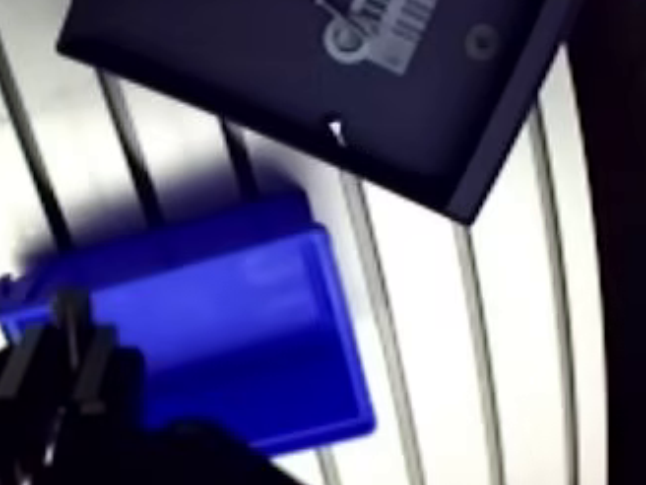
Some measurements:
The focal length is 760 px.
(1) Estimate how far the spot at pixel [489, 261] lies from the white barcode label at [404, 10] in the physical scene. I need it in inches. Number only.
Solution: 5.4
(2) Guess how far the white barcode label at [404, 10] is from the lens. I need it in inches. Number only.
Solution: 13.5
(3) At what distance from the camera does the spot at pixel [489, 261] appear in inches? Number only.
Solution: 15.6
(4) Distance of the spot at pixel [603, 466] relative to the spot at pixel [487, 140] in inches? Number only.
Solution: 9.4
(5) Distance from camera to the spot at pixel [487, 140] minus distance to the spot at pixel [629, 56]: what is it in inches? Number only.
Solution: -38.3
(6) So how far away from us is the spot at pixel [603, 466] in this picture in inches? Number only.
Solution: 17.7
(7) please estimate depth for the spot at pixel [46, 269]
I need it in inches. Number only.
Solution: 14.2
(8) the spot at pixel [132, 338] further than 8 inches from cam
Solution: yep
